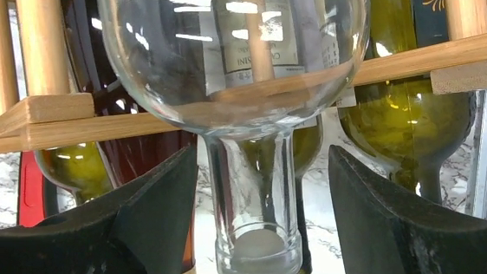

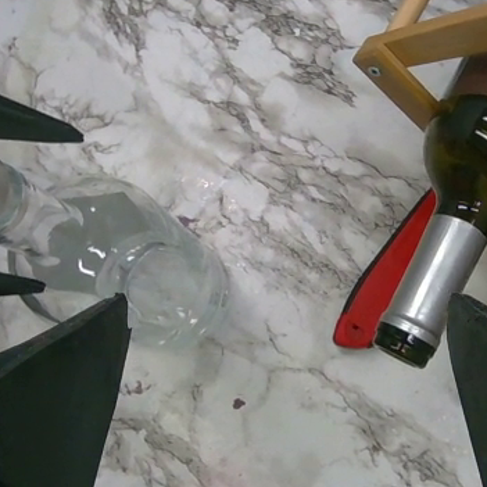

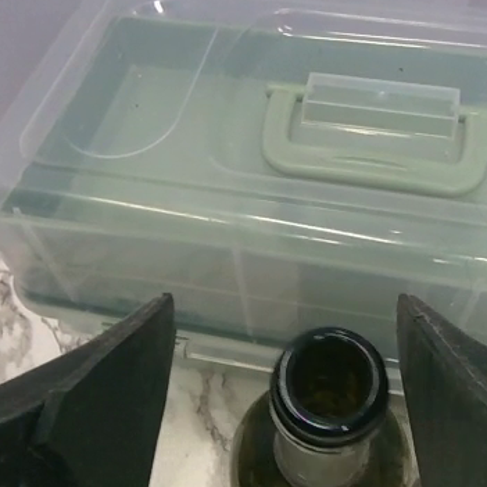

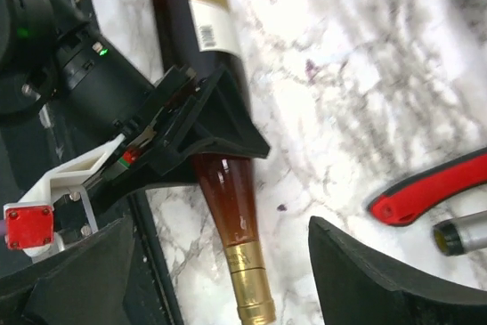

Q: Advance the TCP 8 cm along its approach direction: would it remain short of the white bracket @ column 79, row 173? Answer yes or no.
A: No.
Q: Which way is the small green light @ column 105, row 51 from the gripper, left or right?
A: left
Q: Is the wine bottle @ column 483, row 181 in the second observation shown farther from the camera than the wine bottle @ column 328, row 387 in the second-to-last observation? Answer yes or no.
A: Yes.
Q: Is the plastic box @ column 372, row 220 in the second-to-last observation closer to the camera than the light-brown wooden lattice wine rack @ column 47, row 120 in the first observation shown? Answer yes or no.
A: No.
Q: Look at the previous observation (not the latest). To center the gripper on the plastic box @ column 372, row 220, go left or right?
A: right
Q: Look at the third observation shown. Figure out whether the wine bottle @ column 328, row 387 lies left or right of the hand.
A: right
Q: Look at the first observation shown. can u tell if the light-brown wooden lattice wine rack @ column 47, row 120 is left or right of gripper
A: left
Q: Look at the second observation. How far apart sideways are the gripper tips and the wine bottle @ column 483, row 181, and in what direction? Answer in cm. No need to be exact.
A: 9 right
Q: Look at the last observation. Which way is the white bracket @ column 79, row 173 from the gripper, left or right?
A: left
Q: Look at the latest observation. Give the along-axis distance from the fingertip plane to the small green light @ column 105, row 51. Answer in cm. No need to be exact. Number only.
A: 12
